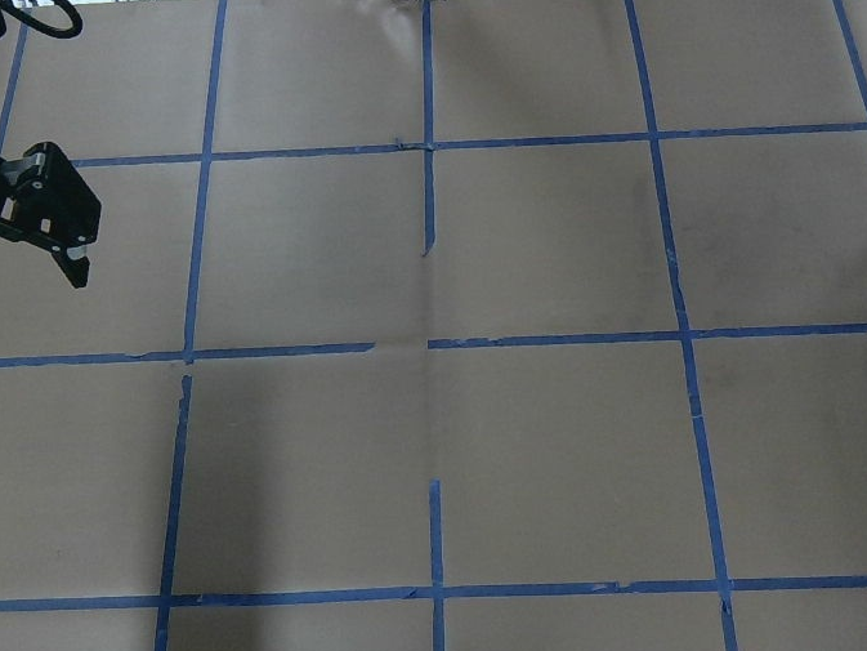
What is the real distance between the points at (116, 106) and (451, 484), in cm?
59.1
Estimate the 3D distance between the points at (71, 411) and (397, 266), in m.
0.351
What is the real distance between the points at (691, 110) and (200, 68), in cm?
55.8
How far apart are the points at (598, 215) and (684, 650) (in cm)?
43.4
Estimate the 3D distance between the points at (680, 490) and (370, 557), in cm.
28.5
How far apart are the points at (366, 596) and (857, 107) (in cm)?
73.1
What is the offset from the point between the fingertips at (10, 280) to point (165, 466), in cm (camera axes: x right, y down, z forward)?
2.3, 15.1, 27.3
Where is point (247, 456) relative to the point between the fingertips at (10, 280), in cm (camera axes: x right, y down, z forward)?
10.1, 14.2, 27.2
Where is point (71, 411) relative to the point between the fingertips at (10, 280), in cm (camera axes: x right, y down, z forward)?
-7.5, 10.1, 30.0
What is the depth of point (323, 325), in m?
0.902
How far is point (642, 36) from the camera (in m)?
1.031
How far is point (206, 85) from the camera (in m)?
1.037
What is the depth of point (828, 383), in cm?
84.1
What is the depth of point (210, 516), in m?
0.826
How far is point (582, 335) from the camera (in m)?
0.878
